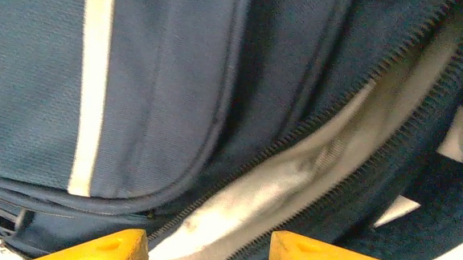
Is the zipper at (449, 80)'s pixel column index in the image higher than the black plastic buckle at (2, 219)'s?
yes
Sweeping a vertical line from the image's left edge toward its right, would it reach the navy strap at (419, 237) before the black plastic buckle at (2, 219)?
no
In a camera frame with z pointing forward, is the z-offset from the black plastic buckle at (2, 219) to the zipper at (449, 80) positive or negative?
negative
Going from the bottom of the image toward the top, which do you get to later: the zipper at (449, 80) or the navy strap at (419, 237)?
the zipper
